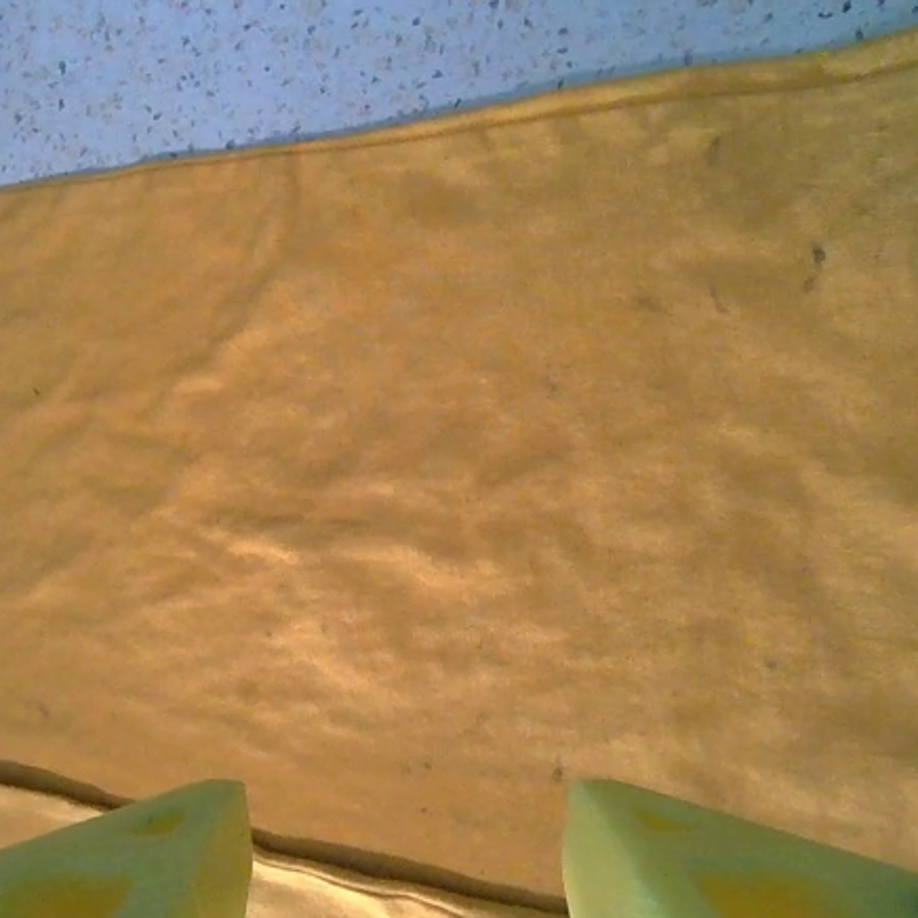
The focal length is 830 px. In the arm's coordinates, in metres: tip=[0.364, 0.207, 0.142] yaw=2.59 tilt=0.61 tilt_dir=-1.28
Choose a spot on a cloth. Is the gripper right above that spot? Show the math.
Cloth: pixel (401, 479)
Where the gripper would land: (639, 617)
Gap right in the image ≈ -0.066 m
Gap up in the image ≈ 0.035 m
Image right, in the arm's axes = (cos(yaw), sin(yaw)) = (cos(2.59), sin(2.59)) = (-0.852, 0.524)
Image up, in the arm's axes = (-sin(yaw), cos(yaw)) = (-0.524, -0.852)
Move = gap right · image right + gap up · image up = -0.066 · (-0.852, 0.524) + 0.035 · (-0.524, -0.852) = (0.038, -0.064) m
Target = tip + move = (0.364, 0.207) + (0.038, -0.064) = (0.402, 0.143) m
Length of the move = √(0.038² + (-0.064)²) = 0.074 m
Lined up (within 0.02 m)? 0.074 ≥ 0.02, so no
